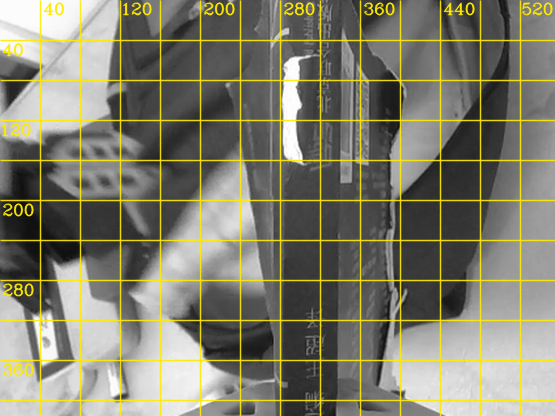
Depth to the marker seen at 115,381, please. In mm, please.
528
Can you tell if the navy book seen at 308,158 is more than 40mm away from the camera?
yes
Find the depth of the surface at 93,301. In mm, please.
526
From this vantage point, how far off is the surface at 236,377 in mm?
425
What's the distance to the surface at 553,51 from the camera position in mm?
288
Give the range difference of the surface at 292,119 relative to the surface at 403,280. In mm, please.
-213
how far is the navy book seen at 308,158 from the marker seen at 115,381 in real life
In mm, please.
523
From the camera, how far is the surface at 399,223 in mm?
264
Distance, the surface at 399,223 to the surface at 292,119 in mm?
207
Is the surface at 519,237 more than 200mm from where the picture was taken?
yes
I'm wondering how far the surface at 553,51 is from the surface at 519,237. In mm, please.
110
